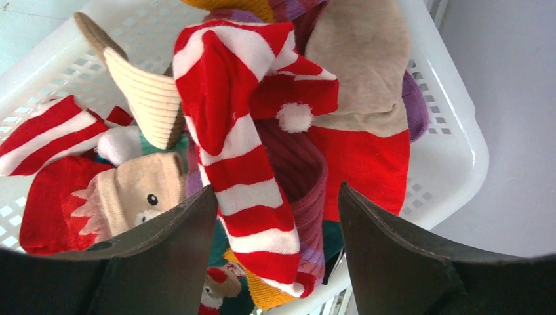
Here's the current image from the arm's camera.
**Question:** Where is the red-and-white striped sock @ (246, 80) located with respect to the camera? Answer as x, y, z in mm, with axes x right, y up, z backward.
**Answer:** -15, 33, -121

